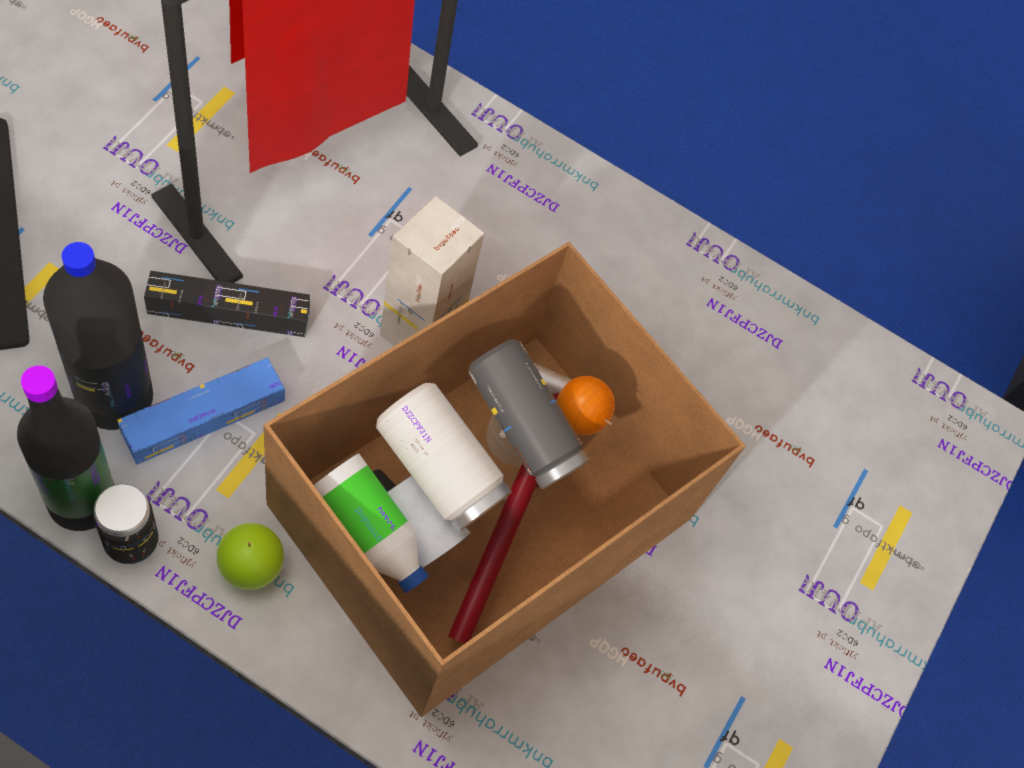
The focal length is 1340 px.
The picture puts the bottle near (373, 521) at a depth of 1.3 m.
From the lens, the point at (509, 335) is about 1.6 m away.
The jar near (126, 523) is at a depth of 1.4 m.
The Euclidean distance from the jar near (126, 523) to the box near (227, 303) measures 0.3 m.
